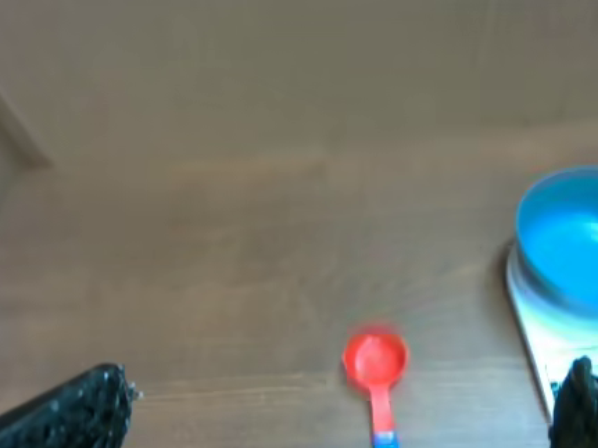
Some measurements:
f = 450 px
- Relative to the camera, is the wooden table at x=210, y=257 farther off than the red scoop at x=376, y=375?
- Yes
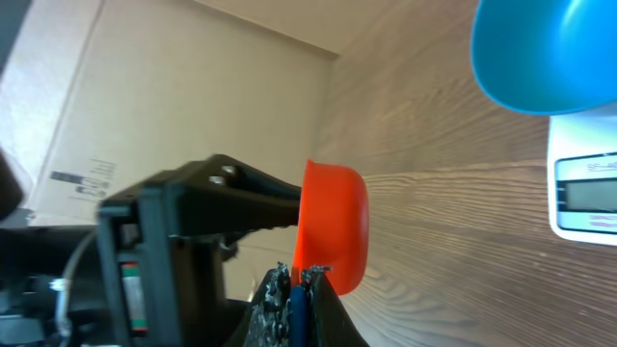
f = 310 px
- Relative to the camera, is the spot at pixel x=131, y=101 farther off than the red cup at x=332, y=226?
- Yes
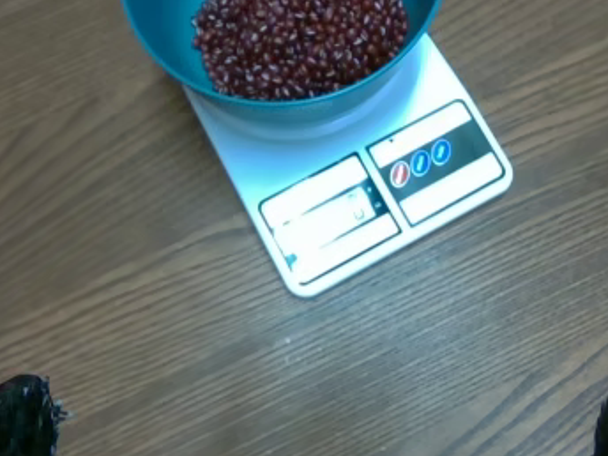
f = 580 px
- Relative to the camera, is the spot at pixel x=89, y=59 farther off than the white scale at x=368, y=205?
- Yes
